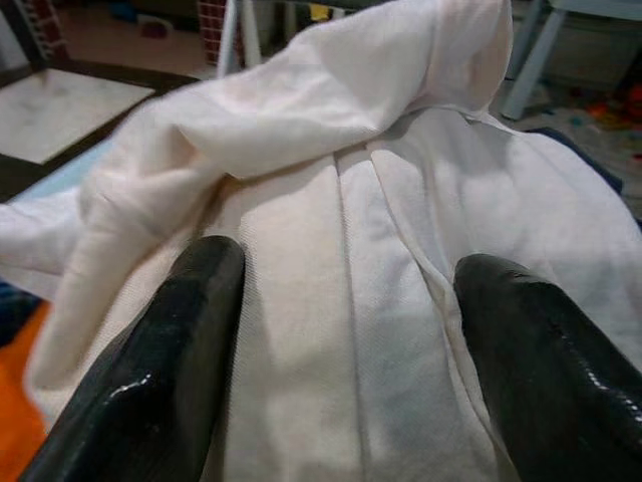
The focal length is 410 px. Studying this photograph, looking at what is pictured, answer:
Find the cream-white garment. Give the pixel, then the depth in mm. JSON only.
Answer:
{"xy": [341, 201], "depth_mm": 109}

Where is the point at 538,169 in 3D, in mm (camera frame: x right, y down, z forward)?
(70, -23, 131)

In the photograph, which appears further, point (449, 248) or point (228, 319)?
point (449, 248)

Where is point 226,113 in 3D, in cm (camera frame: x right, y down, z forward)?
(-2.7, -3.5, 11.2)

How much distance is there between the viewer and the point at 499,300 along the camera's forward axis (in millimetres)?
79

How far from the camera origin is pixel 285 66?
12.7cm

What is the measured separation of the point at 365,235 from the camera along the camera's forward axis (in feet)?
0.331

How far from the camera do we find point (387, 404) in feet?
0.261

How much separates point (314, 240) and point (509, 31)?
92 mm

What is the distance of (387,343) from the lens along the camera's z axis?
0.085m

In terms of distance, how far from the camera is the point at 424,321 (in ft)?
0.292

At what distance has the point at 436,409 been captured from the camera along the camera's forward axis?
81 millimetres

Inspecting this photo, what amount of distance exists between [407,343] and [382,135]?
6.8 cm

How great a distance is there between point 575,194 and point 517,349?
75 mm

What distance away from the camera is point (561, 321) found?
0.216ft

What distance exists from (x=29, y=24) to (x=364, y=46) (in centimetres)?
110.6

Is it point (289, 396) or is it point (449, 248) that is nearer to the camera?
point (289, 396)
